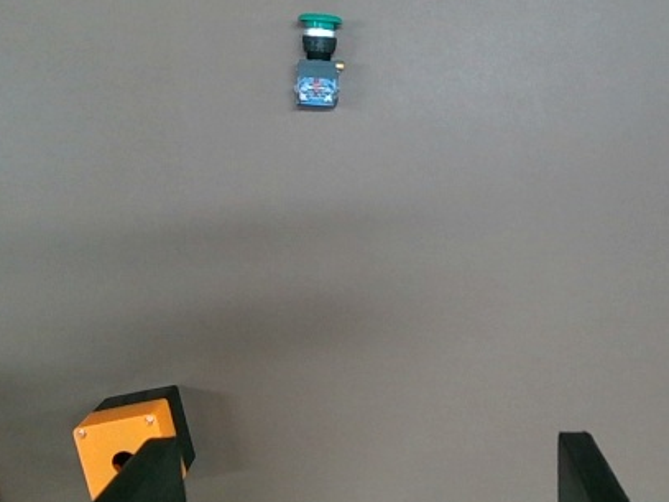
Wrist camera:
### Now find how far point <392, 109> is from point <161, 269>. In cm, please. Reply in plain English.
The distance of point <161, 269> from point <392, 109> is about 25.9 cm.

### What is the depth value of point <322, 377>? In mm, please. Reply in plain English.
Measured from the camera, point <322, 377> is 626 mm away.

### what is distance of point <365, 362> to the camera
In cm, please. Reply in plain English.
Point <365, 362> has a depth from the camera of 62.0 cm.

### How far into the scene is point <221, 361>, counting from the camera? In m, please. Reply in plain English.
The distance from the camera to point <221, 361> is 0.629 m.

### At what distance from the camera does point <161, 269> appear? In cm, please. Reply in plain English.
Point <161, 269> sits 61.5 cm from the camera.

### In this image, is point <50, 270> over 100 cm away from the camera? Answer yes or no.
No

